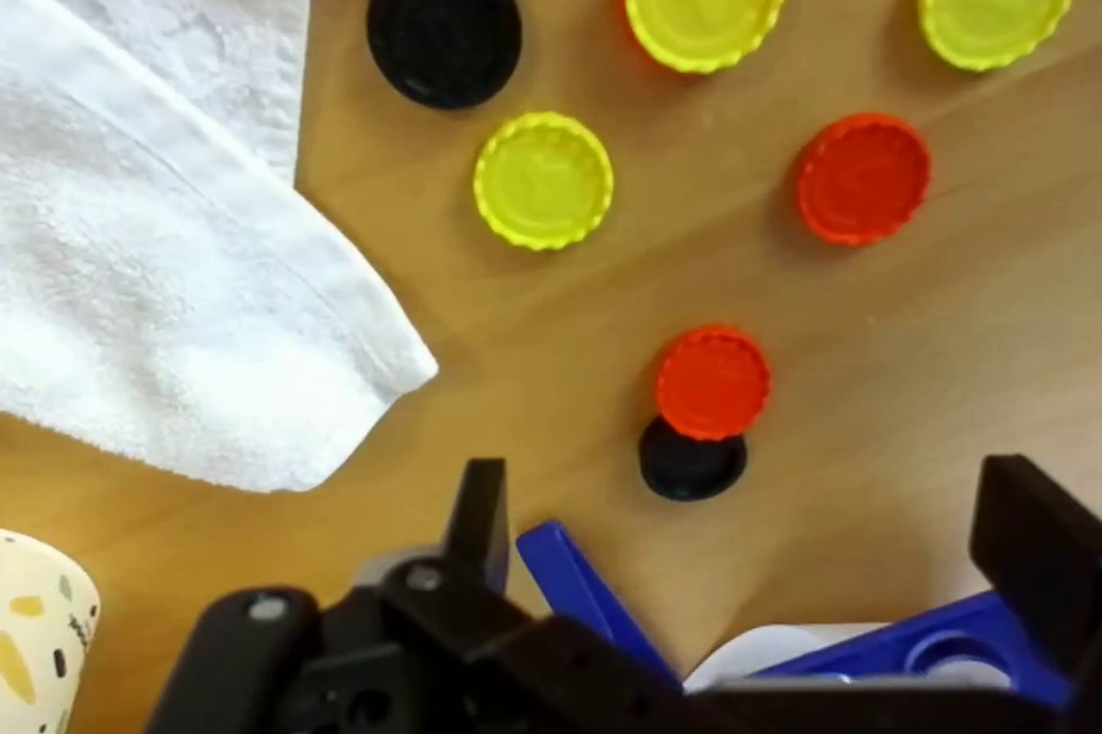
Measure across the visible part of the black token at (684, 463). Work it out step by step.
Physical size: about 3.2 cm
Edge pixels: (638, 452), (739, 476)
Size in the image = sqrt((739 - 638)^2 + (476 - 452)^2) = 104 px
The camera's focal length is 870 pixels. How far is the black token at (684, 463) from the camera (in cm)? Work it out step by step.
Distance from the camera = focal length * physical size / size in the image = 870 * 3.2 / 104 = 26.8 cm
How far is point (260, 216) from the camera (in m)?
0.198
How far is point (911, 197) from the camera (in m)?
0.211
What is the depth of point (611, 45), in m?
0.190
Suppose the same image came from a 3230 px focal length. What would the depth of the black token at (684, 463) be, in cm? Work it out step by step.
Distance from the camera = focal length * physical size / size in the image = 3230 * 3.2 / 104 = 99.4 cm
